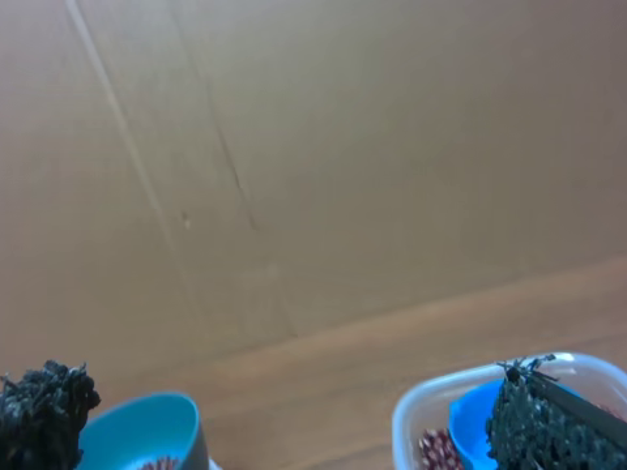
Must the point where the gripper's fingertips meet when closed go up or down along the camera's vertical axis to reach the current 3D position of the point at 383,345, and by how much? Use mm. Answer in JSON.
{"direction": "down", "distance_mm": 107}

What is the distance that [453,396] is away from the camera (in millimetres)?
330

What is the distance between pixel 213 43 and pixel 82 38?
0.19m

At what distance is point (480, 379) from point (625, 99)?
16.21 inches

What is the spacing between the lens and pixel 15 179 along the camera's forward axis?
635 mm

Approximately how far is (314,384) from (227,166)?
1.029 ft

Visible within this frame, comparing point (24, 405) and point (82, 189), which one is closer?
point (24, 405)

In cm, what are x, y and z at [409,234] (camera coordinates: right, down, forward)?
(13.1, -0.1, 59.0)

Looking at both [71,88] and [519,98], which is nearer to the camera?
[519,98]

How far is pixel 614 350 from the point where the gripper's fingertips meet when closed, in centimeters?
43.1

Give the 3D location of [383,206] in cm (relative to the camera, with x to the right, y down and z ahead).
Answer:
(9.5, -3.8, 58.4)

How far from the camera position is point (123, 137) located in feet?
1.97

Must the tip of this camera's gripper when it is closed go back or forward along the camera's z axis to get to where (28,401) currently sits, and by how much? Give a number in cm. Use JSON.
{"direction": "back", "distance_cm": 2.3}

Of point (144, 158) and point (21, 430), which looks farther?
point (144, 158)

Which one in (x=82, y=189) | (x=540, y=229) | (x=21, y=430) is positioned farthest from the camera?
(x=82, y=189)

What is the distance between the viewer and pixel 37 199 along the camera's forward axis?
64.0cm

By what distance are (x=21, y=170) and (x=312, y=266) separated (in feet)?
1.55

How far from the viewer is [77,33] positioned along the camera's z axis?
0.57 meters

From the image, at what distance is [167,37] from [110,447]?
1.624 ft

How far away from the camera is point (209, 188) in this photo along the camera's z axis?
0.60 meters

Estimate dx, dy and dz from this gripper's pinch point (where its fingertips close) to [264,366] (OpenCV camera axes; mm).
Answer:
(-66, 153, 508)

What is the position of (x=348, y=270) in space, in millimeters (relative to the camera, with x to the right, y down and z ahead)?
(49, 52, 613)

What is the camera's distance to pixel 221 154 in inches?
23.24

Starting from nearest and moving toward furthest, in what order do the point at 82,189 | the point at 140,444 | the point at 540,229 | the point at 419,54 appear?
1. the point at 140,444
2. the point at 419,54
3. the point at 540,229
4. the point at 82,189

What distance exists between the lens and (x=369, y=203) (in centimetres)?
58.5

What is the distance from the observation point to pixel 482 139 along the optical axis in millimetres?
547

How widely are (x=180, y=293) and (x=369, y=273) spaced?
0.957 ft
